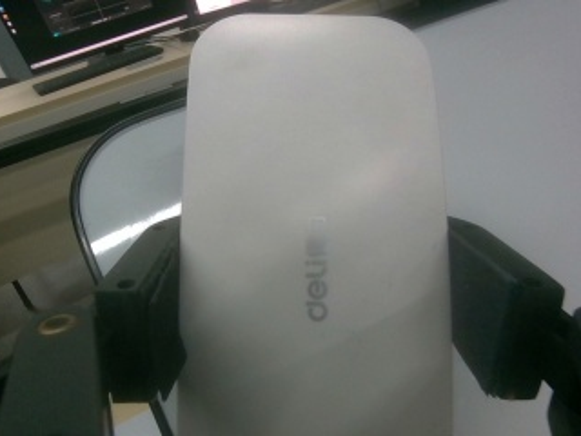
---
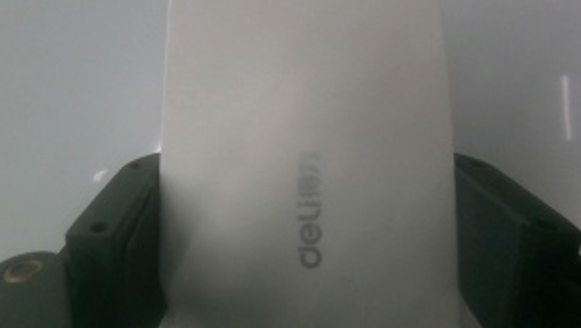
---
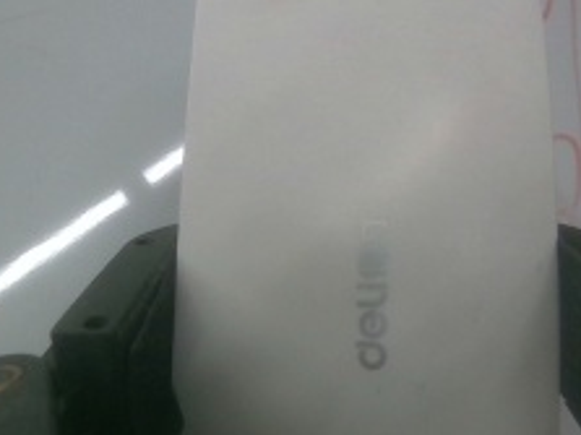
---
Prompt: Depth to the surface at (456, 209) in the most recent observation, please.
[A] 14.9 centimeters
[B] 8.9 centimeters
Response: [B]

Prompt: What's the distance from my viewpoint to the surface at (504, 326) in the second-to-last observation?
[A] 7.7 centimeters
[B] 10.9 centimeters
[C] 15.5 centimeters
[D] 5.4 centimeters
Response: [A]

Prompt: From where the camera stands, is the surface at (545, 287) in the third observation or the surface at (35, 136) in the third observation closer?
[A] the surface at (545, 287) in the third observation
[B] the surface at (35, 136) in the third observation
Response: [A]

